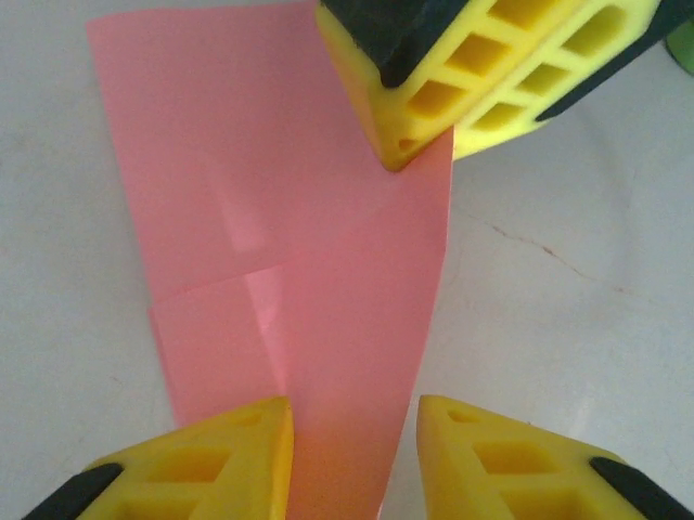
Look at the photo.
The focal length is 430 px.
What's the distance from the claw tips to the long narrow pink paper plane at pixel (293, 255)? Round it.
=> 0.05 m
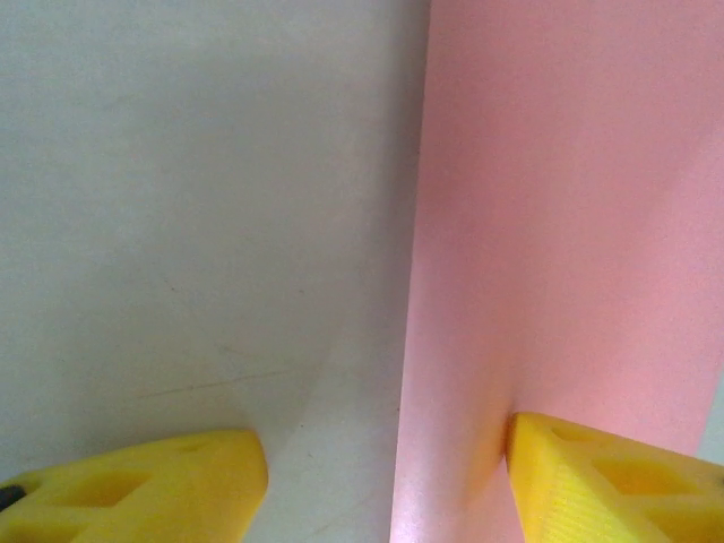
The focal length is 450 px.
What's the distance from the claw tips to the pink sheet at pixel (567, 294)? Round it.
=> 0.05 m
